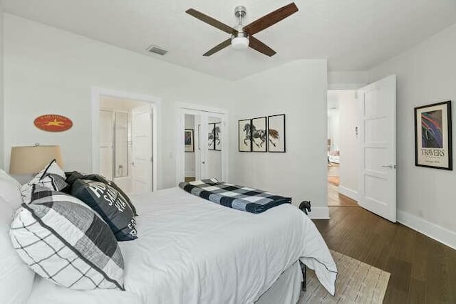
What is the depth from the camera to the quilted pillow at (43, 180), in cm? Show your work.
Opposite edges: (23, 203), (63, 169)
Actual size across the line of sight: about 33.5 cm
Apparent size = sqrt((63 - 23)^2 + (203 - 169)^2) = 52 px
Focal length: about 210 px
Depth = focal length * actual size / apparent size = 210 * 33.5 / 52 = 135.3 cm
